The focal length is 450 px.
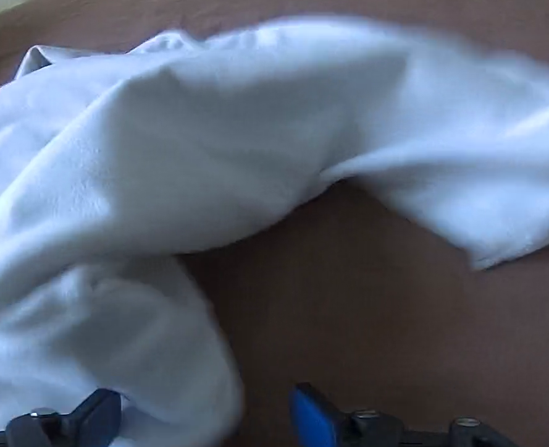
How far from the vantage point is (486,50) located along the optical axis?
39.5 centimetres

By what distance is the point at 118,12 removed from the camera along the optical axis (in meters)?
0.59

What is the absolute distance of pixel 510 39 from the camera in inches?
16.29

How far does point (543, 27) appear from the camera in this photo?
43.4 centimetres

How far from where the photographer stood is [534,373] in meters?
0.19

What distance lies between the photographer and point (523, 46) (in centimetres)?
40.3

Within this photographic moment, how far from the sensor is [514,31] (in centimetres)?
42.6

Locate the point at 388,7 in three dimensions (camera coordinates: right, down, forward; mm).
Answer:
(135, -246, 475)

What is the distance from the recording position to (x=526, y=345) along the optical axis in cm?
20.0

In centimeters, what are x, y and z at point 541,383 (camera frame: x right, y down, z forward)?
(13.2, 6.9, 18.7)

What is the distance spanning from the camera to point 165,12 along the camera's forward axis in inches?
21.68

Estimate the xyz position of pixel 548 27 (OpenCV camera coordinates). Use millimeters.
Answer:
(324, -235, 434)
